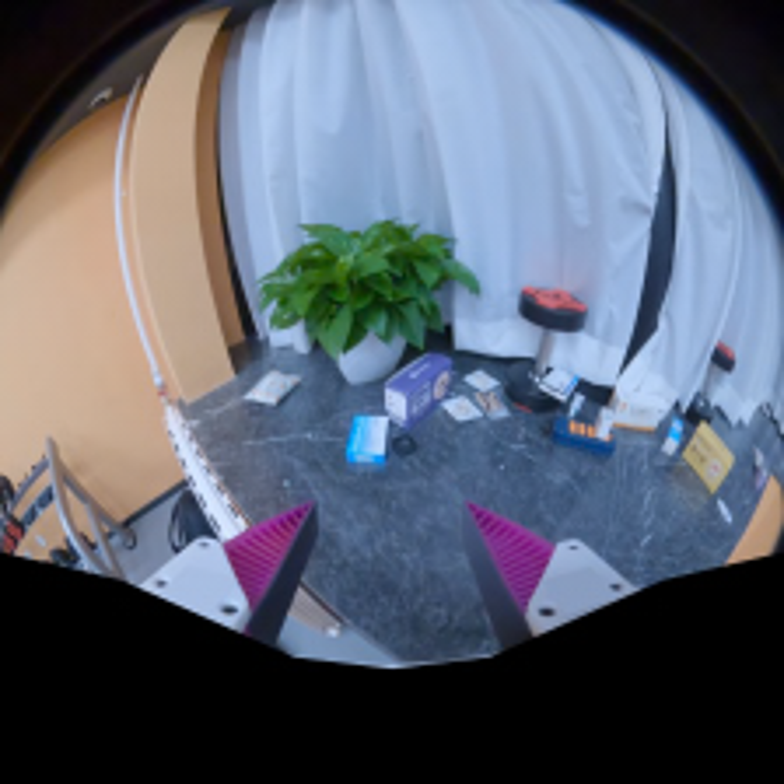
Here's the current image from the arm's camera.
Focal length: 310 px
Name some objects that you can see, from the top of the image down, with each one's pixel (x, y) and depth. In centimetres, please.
1. green potted plant: [362, 295], 55.6 cm
2. black round object: [551, 309], 54.6 cm
3. red and black stand: [554, 313], 54.4 cm
4. small plastic packet: [481, 379], 80.0 cm
5. purple box: [425, 383], 64.8 cm
6. small plastic packet: [274, 386], 77.5 cm
7. black round object: [523, 390], 68.4 cm
8. small plastic packet: [491, 404], 72.1 cm
9. small plastic packet: [460, 407], 70.8 cm
10. blue battery box: [565, 432], 58.8 cm
11. blue and white box: [369, 435], 61.5 cm
12. black round object: [404, 442], 62.4 cm

